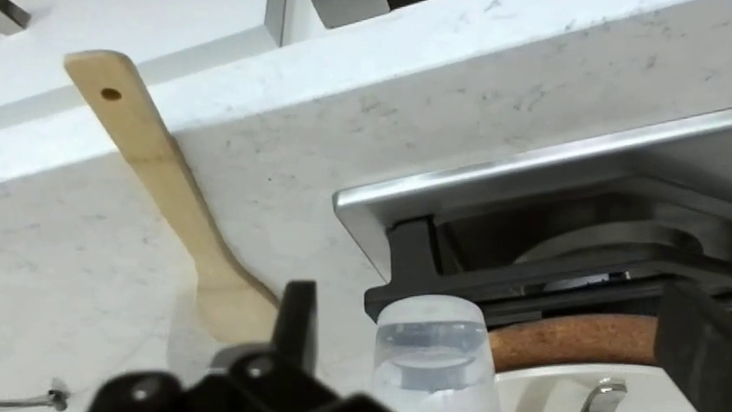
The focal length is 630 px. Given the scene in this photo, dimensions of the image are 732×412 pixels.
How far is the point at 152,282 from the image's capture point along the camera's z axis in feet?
1.387

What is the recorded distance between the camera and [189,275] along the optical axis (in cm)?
41.3

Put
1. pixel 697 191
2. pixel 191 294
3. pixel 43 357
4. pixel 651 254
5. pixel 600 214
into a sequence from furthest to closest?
pixel 43 357
pixel 191 294
pixel 600 214
pixel 697 191
pixel 651 254

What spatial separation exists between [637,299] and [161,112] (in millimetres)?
261

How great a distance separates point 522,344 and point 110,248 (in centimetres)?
25.1

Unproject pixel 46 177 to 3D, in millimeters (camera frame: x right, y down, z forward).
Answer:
(-164, -15, 327)

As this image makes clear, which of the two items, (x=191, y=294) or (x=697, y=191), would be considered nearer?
(x=697, y=191)

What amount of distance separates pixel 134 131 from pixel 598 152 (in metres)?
0.212

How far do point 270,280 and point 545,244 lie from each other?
0.178 metres

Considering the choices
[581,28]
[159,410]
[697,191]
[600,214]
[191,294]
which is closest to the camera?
[159,410]

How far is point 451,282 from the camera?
12.69 inches

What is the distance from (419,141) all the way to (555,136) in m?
0.063

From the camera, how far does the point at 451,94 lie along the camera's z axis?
0.906ft

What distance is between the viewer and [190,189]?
0.321 metres

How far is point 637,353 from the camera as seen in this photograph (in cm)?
36.3

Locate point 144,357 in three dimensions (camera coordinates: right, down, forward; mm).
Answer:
(-190, 129, 537)

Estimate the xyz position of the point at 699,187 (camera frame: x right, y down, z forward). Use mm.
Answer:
(167, -9, 320)

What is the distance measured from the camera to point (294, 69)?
0.290m

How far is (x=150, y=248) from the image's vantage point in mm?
386

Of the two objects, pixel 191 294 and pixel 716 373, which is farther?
pixel 191 294

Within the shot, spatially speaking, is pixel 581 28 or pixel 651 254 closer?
pixel 581 28

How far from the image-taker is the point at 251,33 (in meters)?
0.350

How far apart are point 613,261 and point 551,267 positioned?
0.094ft
